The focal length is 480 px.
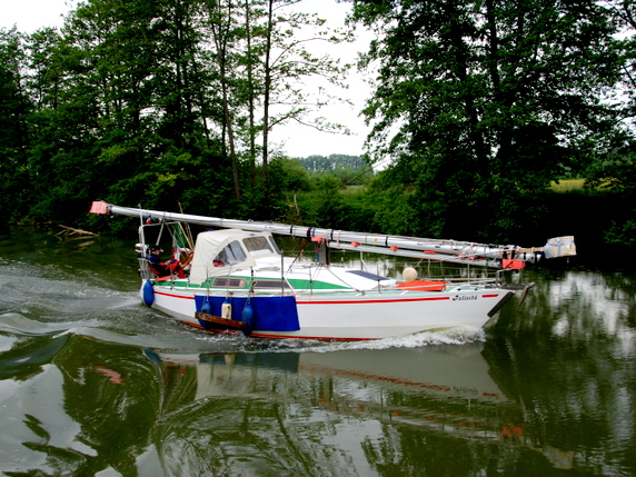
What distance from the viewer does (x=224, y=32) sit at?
2807 cm

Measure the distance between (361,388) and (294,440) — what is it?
2.12 metres

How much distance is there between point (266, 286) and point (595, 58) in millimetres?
14767

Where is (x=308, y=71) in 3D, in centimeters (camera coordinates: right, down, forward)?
(-54, -944, 2723)

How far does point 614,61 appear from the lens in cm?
1707

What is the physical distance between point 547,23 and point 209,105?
19.6 meters

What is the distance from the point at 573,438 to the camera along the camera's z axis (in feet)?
21.9

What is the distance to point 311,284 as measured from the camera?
438 inches

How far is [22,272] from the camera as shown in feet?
59.7

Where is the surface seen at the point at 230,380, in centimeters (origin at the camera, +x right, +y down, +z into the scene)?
(-162, 263, 886)

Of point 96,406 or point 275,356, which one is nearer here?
point 96,406

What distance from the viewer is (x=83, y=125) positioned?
33.5 meters

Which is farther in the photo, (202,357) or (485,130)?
(485,130)

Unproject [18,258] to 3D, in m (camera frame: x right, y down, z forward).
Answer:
(-13.54, 0.91, 21.42)

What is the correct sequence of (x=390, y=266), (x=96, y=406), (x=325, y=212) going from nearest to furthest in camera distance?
(x=96, y=406)
(x=390, y=266)
(x=325, y=212)

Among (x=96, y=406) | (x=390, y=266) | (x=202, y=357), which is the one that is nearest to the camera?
(x=96, y=406)

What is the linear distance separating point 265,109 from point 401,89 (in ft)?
35.3

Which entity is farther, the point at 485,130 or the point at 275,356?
the point at 485,130

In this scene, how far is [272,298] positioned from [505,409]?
5347mm

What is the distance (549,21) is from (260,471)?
63.7ft

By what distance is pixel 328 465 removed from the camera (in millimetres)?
6086

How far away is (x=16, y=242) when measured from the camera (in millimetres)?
26581

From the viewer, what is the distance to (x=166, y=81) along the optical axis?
29602 millimetres
